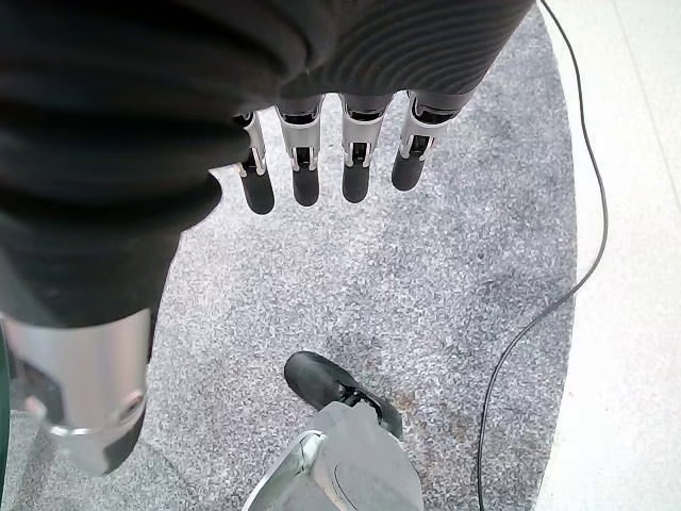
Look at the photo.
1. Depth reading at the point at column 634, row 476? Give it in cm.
About 48.4 centimeters
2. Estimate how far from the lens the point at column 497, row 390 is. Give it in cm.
About 52.7 centimeters
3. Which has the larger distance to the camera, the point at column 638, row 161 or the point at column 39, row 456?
The point at column 638, row 161
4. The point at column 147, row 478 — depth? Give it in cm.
About 51.3 centimeters
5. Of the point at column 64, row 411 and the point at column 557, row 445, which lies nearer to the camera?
The point at column 64, row 411
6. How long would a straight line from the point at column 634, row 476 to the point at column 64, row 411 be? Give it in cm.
About 70.7 centimeters
